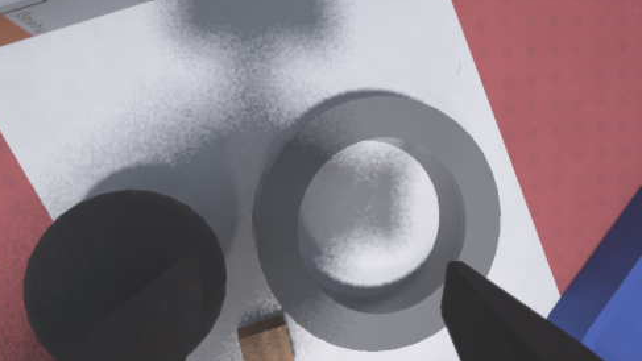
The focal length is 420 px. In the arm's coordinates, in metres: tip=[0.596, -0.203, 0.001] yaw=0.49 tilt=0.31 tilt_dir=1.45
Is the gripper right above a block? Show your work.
Block: at (266, 352)
Going straight down, the gripper lands at: (297, 252)
Gap right in the image ≈ -0.011 m
Gap up in the image ≈ -0.048 m
Image right, in the arm's axes = (cos(yaw), sin(yaw)) = (cos(0.49), sin(0.49)) = (0.882, 0.471)
Image up, in the arm's axes = (-sin(yaw), cos(yaw)) = (-0.471, 0.882)
Move = gap right * image right + gap up * image up = -0.011 * (0.882, 0.471) + (-0.048) * (-0.471, 0.882) = (0.013, -0.048) m
Goal = tip + move = (0.596, -0.203) + (0.013, -0.048) = (0.609, -0.251) m
Length of the move = sqrt(0.013^2 + (-0.048)^2) = 0.050 m
Lined up (within 0.02 m)? 0.050 >= 0.02, so no
